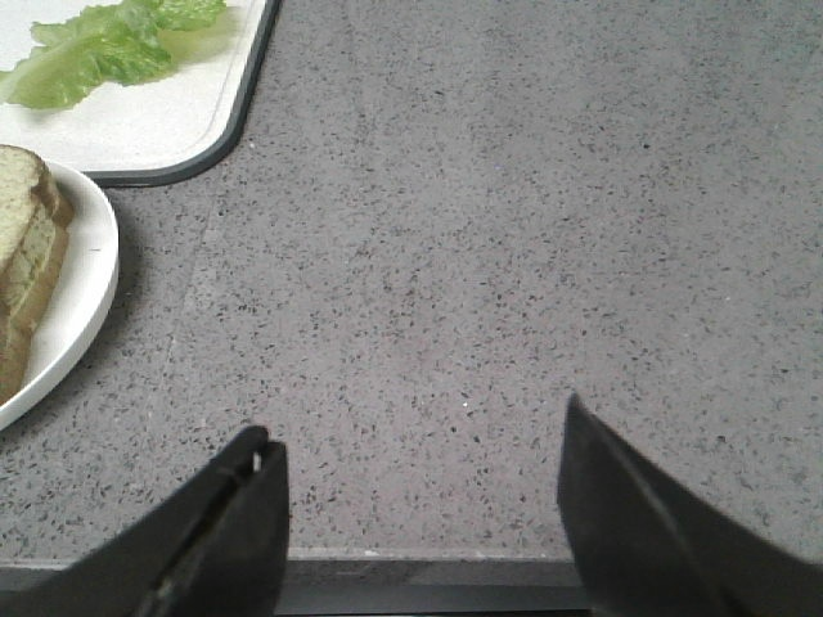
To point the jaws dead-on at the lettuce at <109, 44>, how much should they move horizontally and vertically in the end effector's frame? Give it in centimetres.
19.4 centimetres left, 7.7 centimetres up
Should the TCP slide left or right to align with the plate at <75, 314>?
left
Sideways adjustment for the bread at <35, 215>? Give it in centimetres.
17.3 centimetres left
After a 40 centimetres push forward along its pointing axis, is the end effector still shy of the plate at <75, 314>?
no
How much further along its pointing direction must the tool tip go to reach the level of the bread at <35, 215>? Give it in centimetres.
roughly 18.5 centimetres
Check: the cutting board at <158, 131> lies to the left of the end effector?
yes
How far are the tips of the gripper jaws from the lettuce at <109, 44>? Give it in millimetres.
roughly 395 millimetres
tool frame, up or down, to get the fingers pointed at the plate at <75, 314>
down
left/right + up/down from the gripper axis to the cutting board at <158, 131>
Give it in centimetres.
15.0 centimetres left, 2.9 centimetres up
